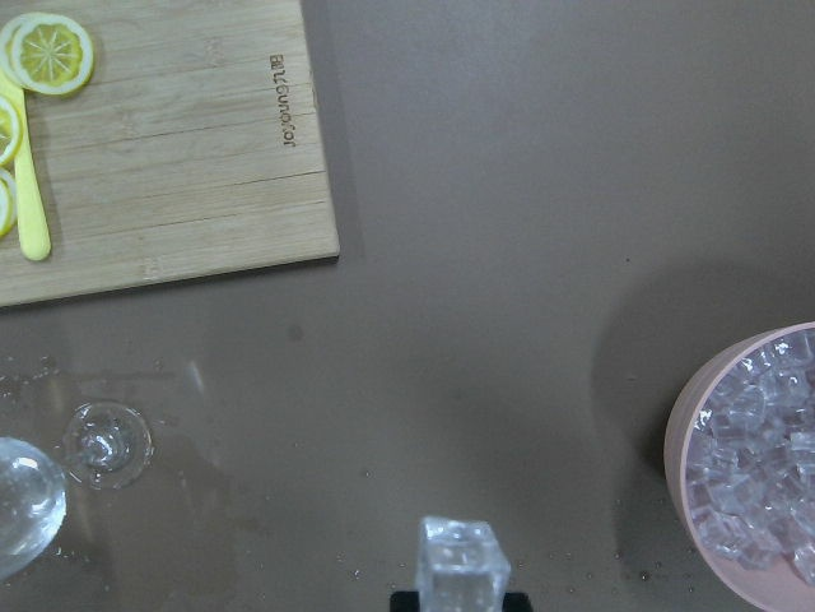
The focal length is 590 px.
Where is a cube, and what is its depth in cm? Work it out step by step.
Location: (461, 561)
Endpoints: (418, 564), (510, 564)
Span in the image = 510 − 418 = 92 px
Real span ≈ 2.4 cm
Depth = focal length × real span / span in the image = 590 × 2.4 / 92 = 15.4 cm
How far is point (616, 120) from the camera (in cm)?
46.4
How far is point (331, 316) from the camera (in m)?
0.466
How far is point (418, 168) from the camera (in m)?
0.464
